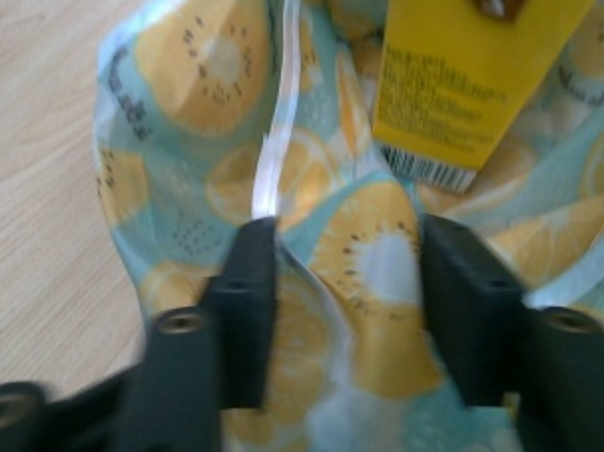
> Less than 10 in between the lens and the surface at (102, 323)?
Yes
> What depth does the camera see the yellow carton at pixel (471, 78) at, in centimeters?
Roughly 11.1 cm.
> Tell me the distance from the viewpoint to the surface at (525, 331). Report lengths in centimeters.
The surface at (525, 331) sits about 6.9 cm away.
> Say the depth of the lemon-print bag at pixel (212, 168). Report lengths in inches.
It's about 4.7 in away.
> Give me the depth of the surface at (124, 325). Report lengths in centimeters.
Looks like 16.7 cm.
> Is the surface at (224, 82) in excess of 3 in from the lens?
Yes
